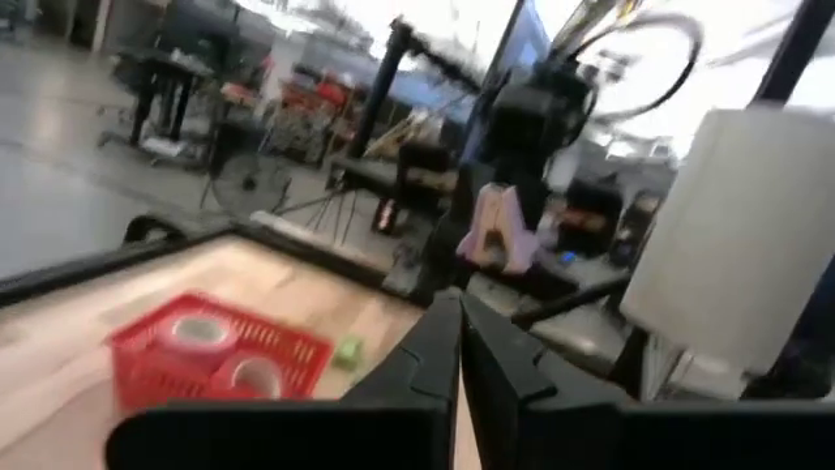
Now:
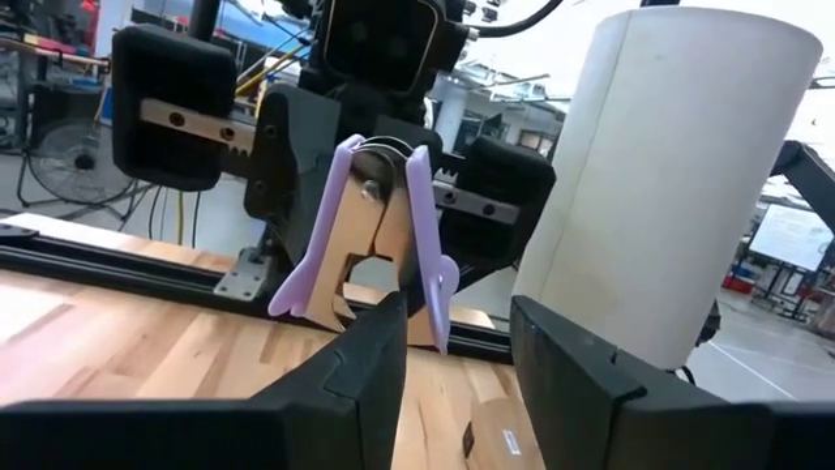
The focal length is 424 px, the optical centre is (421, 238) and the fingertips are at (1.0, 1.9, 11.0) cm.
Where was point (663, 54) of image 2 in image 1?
[754, 144]
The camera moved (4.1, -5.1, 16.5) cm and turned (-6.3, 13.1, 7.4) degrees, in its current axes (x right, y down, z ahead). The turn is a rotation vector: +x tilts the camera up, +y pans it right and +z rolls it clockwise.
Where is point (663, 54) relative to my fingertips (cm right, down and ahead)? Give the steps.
Same point in image 1: (754, 144)
Lens distortion: small
Corrected for the turn = (754, 144) rotated by (6.3, -13.1, -7.4) degrees = (612, 77)
Parallax in x = 612 - 663 = -51 px
Pixels from centre = 612 - 421 = 191 px
Depth = (focal length * move right - pixels from centre * move ahead) / parallax = (424 * 4.1 - 191 * 16.5) / (-51) = (1738.4 - 3151.5) / (-51) = -1413.1 / (-51) = 27.7 cm
Right of the camera ≈ 16.1 cm
Down from the camera ≈ -12.2 cm
Offset = (right, down, depth) - fingertips = (16.1, -12.2, 27.7) - (1.0, 1.9, 11.0) = (15.1, -14.1, 16.7) cm
Between the fingers? no
